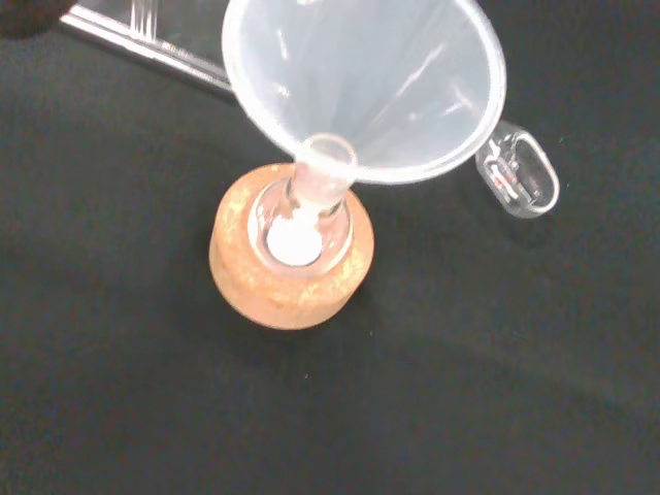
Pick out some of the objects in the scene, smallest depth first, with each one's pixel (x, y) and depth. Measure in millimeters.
round cork stand: [267, 298]; 287 mm
clear glass tube: [300, 226]; 288 mm
clear glass tube: [122, 30]; 364 mm
clear glass stopper: [512, 163]; 391 mm

